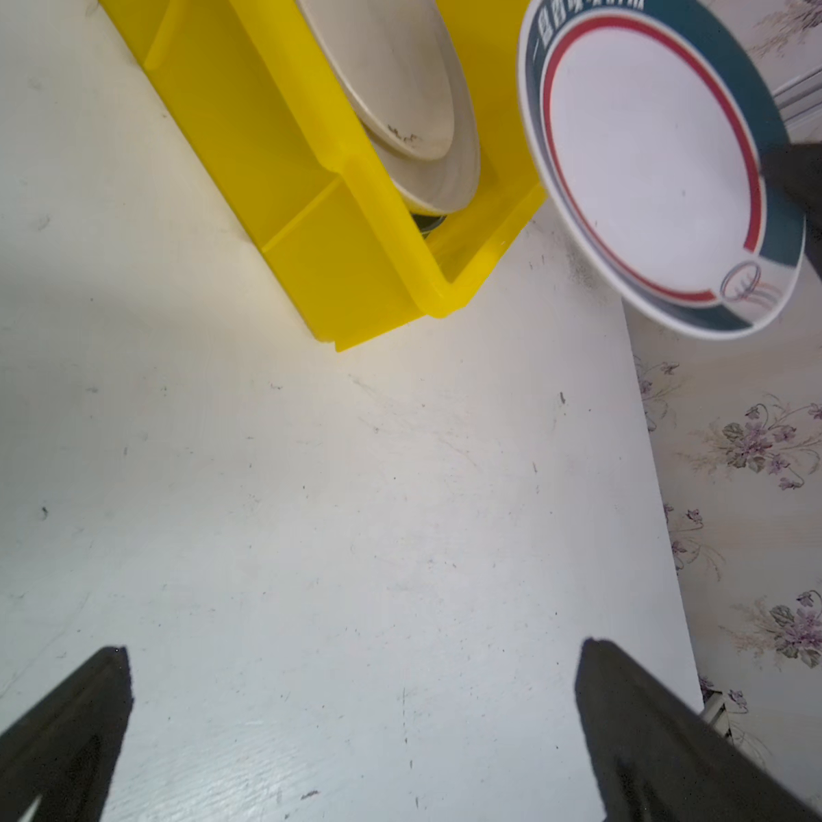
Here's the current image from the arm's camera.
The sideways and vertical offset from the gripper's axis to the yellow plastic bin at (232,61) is 5.1 cm left and 12.3 cm up.
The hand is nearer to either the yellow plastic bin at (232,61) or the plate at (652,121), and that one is the yellow plastic bin.
